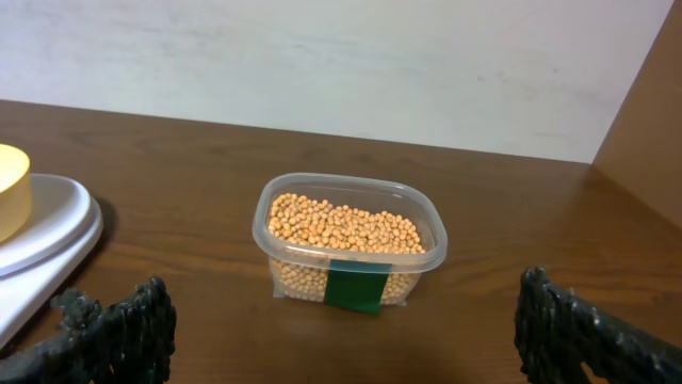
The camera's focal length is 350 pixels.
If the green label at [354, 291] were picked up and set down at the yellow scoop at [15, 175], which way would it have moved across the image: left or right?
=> left
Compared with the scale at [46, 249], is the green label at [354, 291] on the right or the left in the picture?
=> right
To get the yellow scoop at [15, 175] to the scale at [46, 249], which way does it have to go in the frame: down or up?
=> down
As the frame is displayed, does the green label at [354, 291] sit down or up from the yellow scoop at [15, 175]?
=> down
